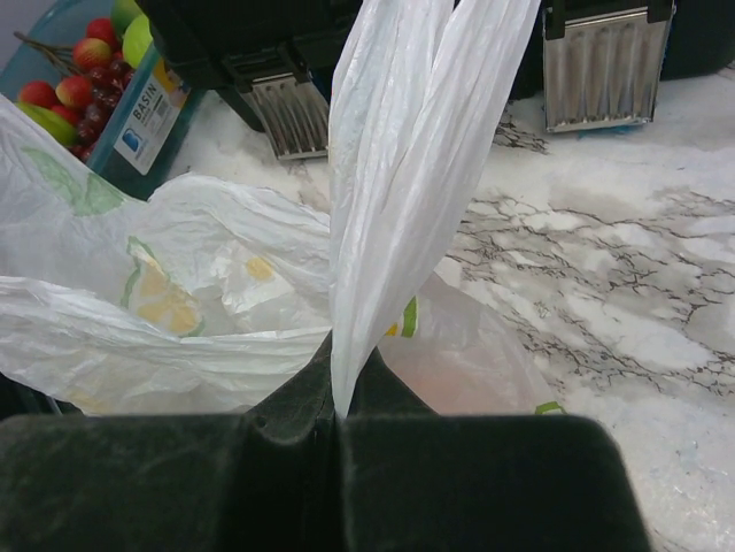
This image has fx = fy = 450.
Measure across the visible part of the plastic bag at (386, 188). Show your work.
Physical span ≈ 3.0 cm
Edges: (333, 169), (461, 215)
Span in pixels = √((461 − 333)² + (215 − 169)²) = 136 px
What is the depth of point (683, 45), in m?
0.270
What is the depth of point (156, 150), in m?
0.437
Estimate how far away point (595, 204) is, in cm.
28.9
